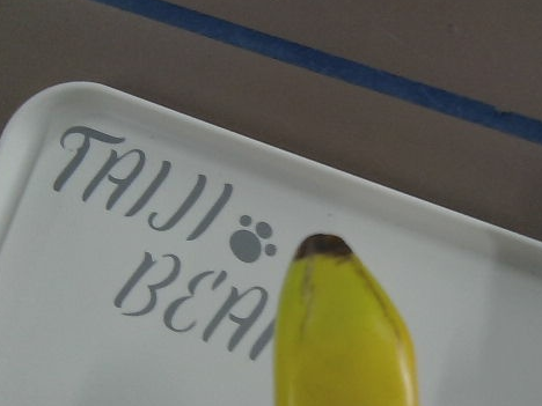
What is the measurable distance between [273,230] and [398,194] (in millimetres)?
54

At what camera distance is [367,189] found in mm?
219

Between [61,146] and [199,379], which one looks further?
[61,146]

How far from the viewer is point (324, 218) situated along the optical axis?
22.4 cm

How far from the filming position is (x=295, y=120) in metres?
0.234

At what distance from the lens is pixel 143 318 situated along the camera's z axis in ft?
0.743

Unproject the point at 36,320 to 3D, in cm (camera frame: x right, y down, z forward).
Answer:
(-9.8, 5.0, 23.2)

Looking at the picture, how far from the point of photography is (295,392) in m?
0.125

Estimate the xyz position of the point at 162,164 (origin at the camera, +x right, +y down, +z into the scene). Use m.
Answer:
(-0.046, -0.016, 0.235)

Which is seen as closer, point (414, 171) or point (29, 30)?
point (414, 171)

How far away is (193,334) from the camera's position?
0.223 m

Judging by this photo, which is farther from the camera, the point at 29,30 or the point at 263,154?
the point at 29,30

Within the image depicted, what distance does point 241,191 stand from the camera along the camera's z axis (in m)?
0.230

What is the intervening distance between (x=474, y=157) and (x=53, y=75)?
18.8 centimetres

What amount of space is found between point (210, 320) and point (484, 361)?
11.2cm

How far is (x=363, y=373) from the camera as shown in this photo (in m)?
0.124

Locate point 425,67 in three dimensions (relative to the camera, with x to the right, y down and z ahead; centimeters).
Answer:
(6.7, -5.9, 23.0)

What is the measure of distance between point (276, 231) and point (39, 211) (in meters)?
0.102

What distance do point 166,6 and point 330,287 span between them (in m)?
0.170

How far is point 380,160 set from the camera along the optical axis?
0.227 m

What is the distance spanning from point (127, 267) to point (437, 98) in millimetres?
150
